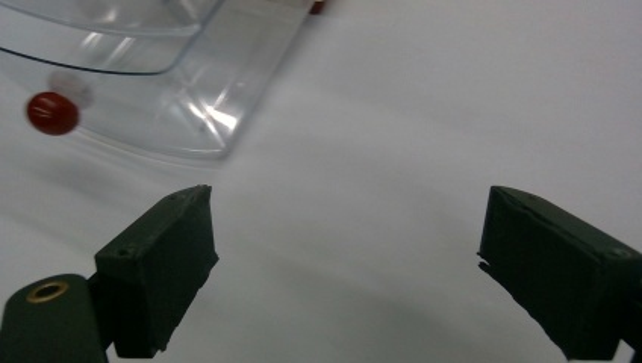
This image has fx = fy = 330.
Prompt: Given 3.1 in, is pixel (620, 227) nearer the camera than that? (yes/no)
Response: no

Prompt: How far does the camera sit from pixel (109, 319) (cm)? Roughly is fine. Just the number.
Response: 6

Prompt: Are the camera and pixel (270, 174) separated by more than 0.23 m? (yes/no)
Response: no

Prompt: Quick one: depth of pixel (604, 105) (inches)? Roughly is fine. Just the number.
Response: 7

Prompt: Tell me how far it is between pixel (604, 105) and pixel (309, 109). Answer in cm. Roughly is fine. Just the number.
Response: 16

